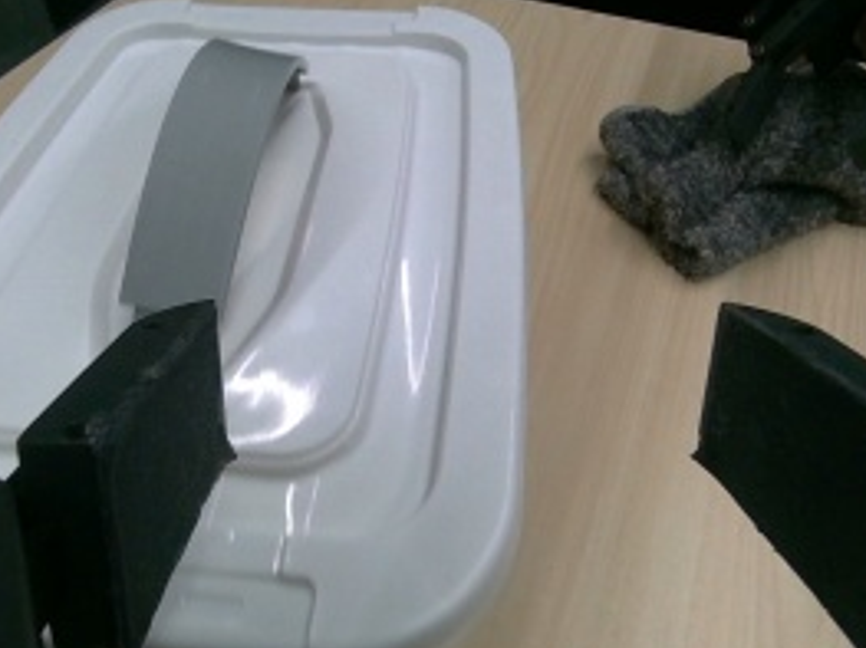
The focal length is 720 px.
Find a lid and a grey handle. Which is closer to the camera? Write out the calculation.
Lid: at (363, 152), depth ≈ 22.6 cm
Grey handle: at (199, 166), depth ≈ 17.4 cm
Compare the depths: 17.4 < 22.6
Answer: grey handle
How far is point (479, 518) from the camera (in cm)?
14.1
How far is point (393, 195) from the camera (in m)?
0.212
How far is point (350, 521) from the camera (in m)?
0.147
